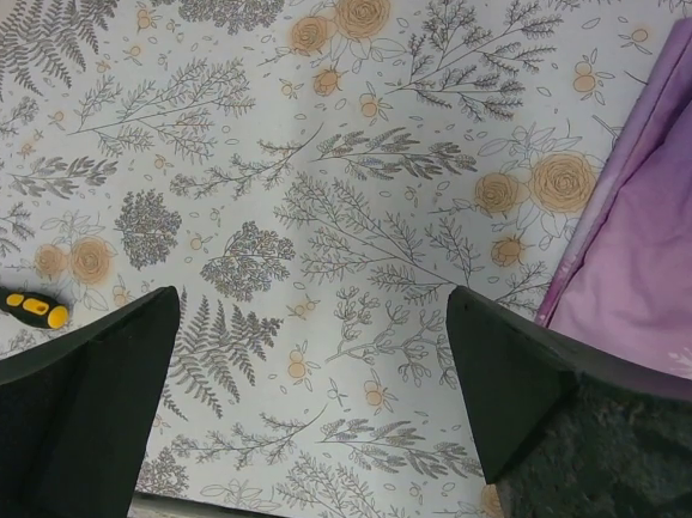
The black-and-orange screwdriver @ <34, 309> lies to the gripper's left.
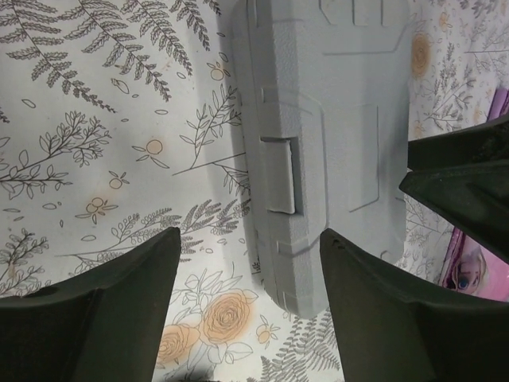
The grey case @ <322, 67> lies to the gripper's right.
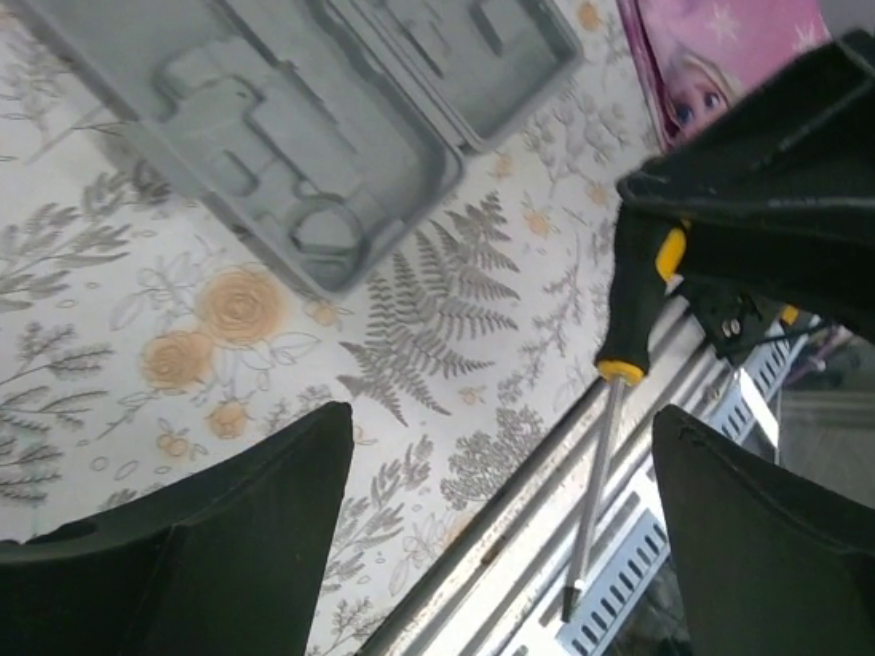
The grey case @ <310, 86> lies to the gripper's left.
